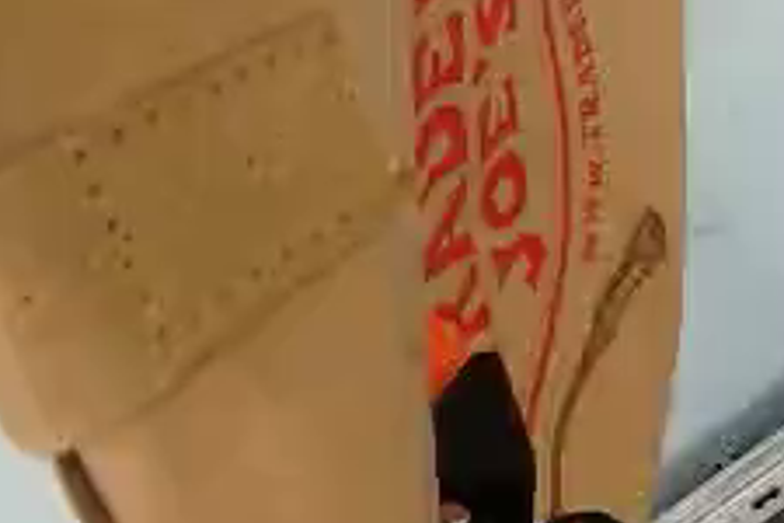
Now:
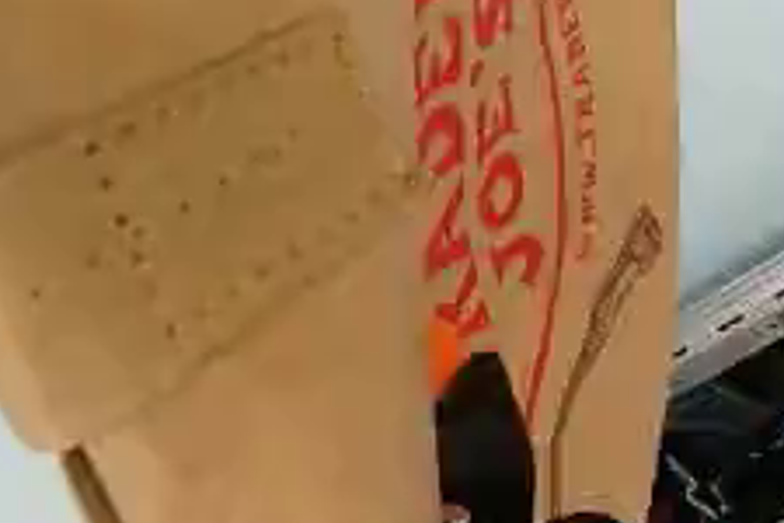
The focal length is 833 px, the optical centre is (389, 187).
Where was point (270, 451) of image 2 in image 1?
moved
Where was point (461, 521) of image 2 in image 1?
on the gripper
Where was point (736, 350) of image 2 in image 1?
out of view
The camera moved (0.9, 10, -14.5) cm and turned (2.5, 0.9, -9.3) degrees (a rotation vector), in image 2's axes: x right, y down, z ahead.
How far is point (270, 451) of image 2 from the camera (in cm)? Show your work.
In image 1: it moved, so can't triangulate
Estimated depth ≈ 8.6 cm
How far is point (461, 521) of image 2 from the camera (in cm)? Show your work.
In image 1: it moves with the camera, so can't triangulate
Estimated depth ≈ 12.8 cm
